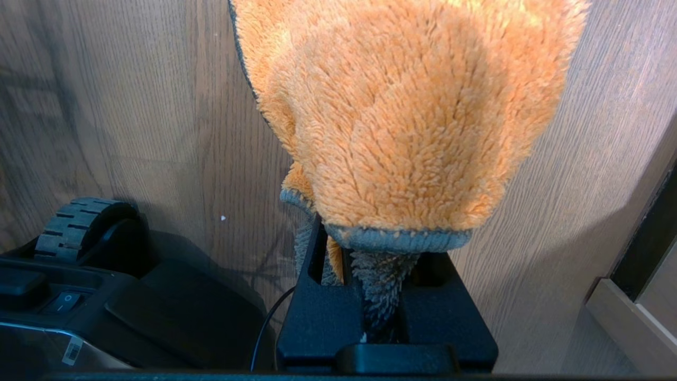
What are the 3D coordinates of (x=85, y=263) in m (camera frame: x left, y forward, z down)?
(0.297, 0.395, 0.081)

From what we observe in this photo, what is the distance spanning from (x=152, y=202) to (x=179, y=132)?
12.1 cm

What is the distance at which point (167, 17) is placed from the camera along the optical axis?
380 mm

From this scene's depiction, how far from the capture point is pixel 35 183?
490 mm

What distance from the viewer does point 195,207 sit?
48.9 centimetres

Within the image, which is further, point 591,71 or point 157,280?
point 157,280

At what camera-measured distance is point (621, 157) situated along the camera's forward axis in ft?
1.368

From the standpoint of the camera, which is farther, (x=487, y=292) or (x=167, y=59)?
(x=487, y=292)

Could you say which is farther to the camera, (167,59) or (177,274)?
(177,274)

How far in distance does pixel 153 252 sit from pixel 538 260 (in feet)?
1.893

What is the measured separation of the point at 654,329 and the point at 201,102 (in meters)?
0.635

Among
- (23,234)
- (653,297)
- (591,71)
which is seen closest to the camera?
(591,71)

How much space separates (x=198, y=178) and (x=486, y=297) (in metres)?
0.462

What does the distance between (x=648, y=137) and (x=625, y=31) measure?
0.442ft

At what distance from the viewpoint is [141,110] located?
43.2 centimetres

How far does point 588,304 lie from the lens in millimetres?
512

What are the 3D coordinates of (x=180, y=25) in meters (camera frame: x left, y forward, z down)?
(0.182, 0.383, -0.190)

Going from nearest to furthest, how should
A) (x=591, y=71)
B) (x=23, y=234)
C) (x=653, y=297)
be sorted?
(x=591, y=71)
(x=653, y=297)
(x=23, y=234)

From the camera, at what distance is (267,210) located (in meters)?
0.482

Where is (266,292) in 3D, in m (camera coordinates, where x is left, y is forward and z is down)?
(0.119, 0.545, 0.159)

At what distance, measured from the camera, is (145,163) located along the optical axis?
18.30 inches

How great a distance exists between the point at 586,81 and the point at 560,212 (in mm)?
169

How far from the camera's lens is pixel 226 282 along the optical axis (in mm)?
543
